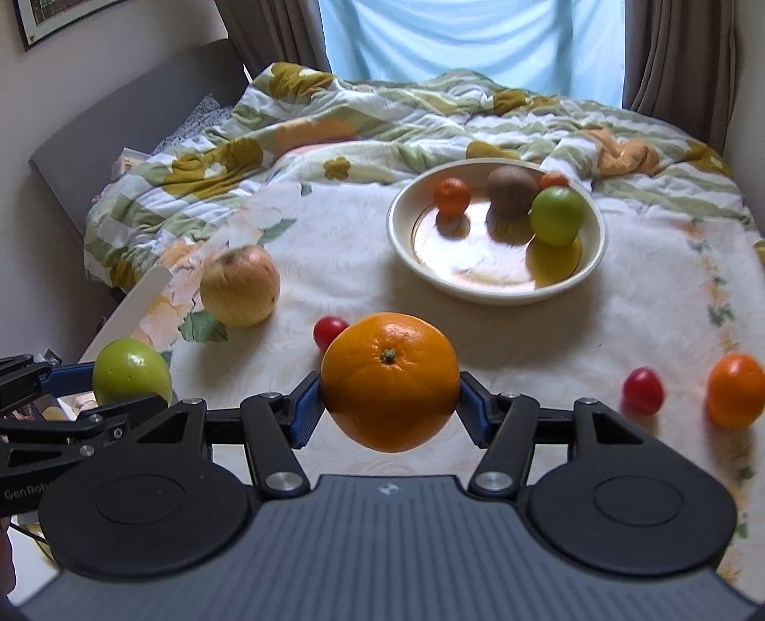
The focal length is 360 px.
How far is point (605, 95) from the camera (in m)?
1.090
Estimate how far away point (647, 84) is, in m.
0.850
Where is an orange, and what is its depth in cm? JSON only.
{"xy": [388, 371], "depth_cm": 10.9}
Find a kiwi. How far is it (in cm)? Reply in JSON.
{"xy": [511, 186], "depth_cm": 30.6}
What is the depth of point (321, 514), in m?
0.049
